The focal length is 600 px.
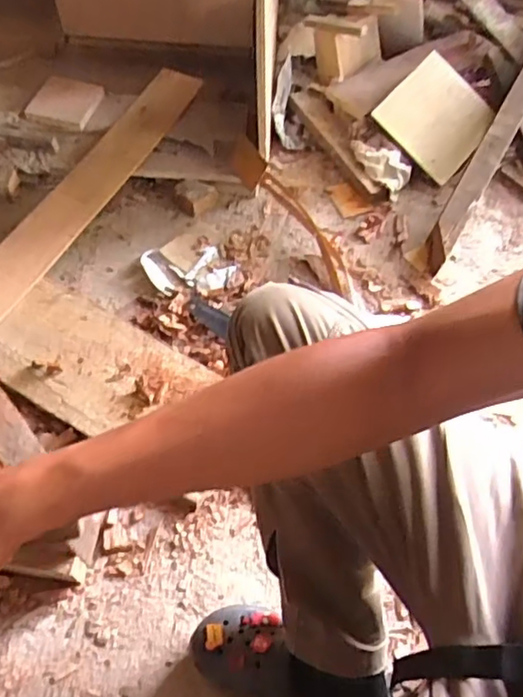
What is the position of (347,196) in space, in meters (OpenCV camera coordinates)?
(0.173, -0.300, 1.229)

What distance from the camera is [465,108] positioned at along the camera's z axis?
4.252 feet

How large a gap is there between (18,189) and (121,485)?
100.8 cm

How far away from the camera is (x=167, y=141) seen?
1244 millimetres

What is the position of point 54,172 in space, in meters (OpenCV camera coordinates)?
(-0.394, -0.334, 1.237)

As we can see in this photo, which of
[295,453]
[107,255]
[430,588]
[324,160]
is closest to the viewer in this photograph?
[295,453]

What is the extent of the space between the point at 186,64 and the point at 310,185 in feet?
1.217

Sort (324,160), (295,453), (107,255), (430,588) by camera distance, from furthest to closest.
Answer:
1. (324,160)
2. (107,255)
3. (430,588)
4. (295,453)

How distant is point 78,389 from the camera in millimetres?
933

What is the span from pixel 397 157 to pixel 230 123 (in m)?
0.339

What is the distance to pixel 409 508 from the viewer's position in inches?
19.72

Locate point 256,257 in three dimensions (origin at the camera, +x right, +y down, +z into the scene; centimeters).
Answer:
(-0.7, -16.5, 114.4)

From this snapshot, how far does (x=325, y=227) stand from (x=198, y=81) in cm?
40.5

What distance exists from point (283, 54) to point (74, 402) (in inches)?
38.03

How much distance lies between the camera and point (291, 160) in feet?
4.272

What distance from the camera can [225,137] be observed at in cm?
123.5

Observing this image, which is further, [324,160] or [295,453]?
[324,160]

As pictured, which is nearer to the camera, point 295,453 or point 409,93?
point 295,453

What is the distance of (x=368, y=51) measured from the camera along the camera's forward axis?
4.349ft

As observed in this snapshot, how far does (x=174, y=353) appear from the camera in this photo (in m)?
0.967

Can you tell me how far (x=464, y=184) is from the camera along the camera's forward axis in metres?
1.164

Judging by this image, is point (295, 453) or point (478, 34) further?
point (478, 34)

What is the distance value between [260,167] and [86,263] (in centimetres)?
38.3
